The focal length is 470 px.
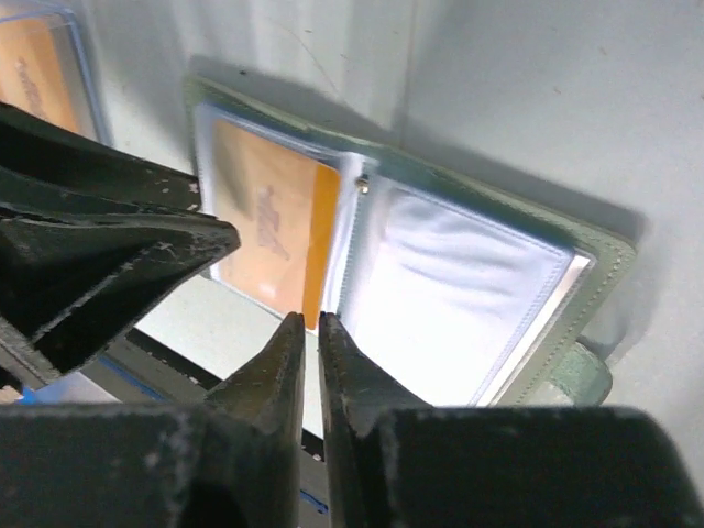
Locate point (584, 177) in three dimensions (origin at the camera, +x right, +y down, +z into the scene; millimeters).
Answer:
(60, -22, 128)

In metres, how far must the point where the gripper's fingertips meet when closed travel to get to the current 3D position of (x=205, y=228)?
0.052

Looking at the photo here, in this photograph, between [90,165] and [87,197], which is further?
[90,165]

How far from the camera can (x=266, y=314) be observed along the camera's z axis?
0.237 m

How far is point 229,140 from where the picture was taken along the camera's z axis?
0.179 m

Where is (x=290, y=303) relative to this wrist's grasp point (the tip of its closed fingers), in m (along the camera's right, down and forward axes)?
(-0.014, -0.001, 0.057)

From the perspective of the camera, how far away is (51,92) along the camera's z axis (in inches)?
7.76

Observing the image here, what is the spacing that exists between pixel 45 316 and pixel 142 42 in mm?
108

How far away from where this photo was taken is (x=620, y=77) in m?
0.112

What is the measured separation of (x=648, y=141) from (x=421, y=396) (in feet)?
0.400

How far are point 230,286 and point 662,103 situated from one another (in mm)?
180

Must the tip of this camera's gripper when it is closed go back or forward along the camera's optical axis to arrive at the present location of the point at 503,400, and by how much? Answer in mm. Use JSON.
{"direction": "forward", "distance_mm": 30}

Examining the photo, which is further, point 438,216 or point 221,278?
point 221,278

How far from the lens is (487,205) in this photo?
0.142 m

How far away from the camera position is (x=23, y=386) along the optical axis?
14.1cm

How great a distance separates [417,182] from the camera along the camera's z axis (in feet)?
0.488

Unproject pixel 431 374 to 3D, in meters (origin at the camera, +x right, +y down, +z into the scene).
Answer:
(0.031, 0.043, 0.187)

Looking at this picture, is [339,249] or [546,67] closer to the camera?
[546,67]

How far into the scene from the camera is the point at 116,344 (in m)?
0.362

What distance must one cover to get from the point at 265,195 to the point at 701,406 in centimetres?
15.7

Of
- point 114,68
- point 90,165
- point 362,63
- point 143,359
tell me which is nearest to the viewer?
point 362,63

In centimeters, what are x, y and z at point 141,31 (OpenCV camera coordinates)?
(-8.0, -8.8, 17.2)

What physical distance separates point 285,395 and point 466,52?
0.097 metres

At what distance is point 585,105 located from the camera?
0.387 ft

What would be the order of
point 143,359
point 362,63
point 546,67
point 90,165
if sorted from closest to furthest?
point 546,67 → point 362,63 → point 90,165 → point 143,359

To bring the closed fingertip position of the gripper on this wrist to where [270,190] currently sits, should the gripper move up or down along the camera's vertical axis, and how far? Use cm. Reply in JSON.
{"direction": "up", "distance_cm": 4.6}

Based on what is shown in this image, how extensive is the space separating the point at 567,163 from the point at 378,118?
5.4cm
